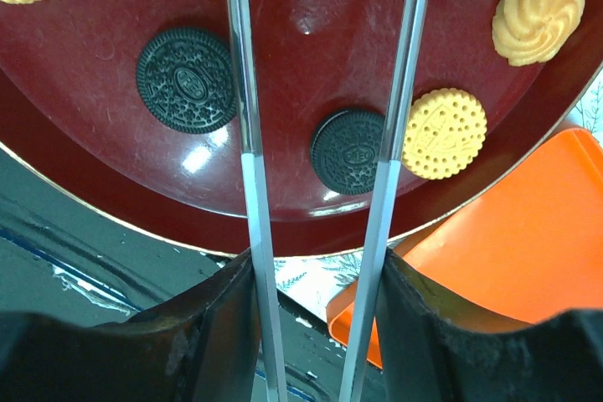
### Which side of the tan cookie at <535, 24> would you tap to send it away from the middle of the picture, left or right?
Left

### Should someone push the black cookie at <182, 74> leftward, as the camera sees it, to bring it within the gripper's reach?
No

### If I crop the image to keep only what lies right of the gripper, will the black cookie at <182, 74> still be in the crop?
No

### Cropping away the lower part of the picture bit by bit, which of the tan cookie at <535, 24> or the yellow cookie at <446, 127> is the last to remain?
The tan cookie

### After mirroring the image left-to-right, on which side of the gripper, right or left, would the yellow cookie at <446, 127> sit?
Left

